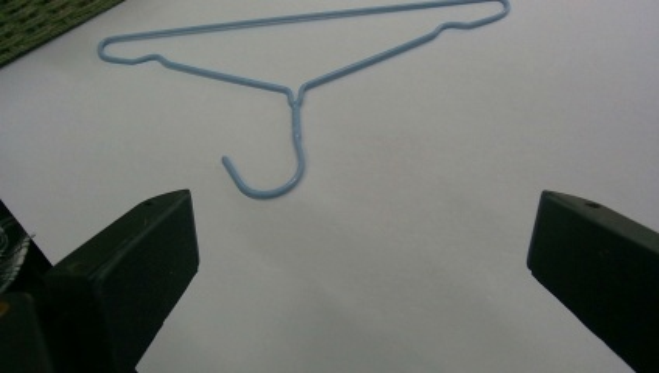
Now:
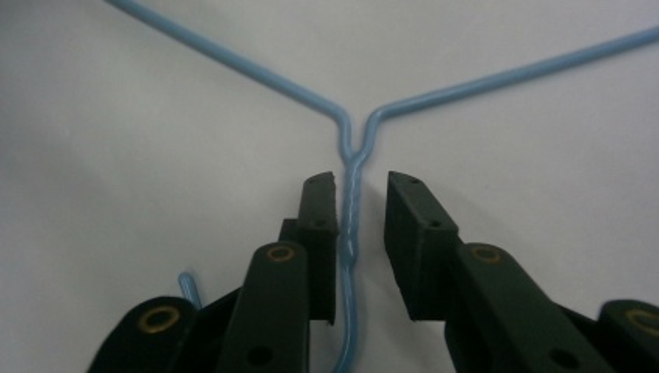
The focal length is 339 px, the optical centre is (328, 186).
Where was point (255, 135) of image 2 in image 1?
[250, 106]
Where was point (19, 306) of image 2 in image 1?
[148, 187]
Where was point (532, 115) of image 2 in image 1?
[371, 78]
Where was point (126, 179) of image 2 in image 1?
[191, 132]
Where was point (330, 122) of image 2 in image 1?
[283, 96]
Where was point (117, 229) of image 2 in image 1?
[190, 151]
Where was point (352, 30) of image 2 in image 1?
[288, 62]
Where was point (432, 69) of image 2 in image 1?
[326, 70]
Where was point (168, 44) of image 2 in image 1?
[203, 81]
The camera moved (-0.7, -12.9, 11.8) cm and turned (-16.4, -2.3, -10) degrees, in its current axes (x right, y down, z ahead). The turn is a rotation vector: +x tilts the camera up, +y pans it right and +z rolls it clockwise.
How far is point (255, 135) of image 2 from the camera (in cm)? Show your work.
Same point in image 1: (250, 106)
Lens distortion: small
With the camera's turn undone = (250, 106) rotated by (16.4, 2.3, 10) degrees = (281, -19)
Parallax in y = -19 - 135 = -154 px
Pixels from centre = -19 - 186 = -205 px
Depth = (focal length * move down - pixels from centre * move ahead) / parallax = (339 * (-12.9) - (-205) * 11.8) / (-154) = (-4373.1 - (-2419)) / (-154) = -1954.1 / (-154) = 12.7 cm
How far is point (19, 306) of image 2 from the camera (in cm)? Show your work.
Same point in image 1: (148, 187)
Lens distortion: small
With the camera's turn undone = (148, 187) rotated by (16.4, 2.3, 10) degrees = (167, 57)
Parallax in y = 57 - 306 = -249 px
Pixels from centre = 57 - 186 = -129 px
Depth = (focal length * move down - pixels from centre * move ahead) / parallax = (339 * (-12.9) - (-129) * 11.8) / (-249) = (-4373.1 - (-1522.2)) / (-249) = -2850.9 / (-249) = 11.4 cm
